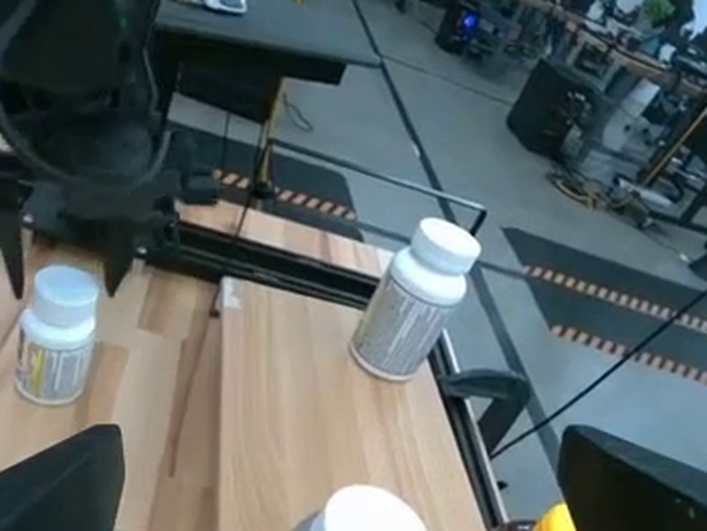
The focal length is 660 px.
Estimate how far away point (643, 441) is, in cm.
231.7
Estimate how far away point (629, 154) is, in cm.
446.1
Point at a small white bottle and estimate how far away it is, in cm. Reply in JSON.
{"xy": [57, 324], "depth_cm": 44.7}
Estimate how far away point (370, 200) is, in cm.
314.9
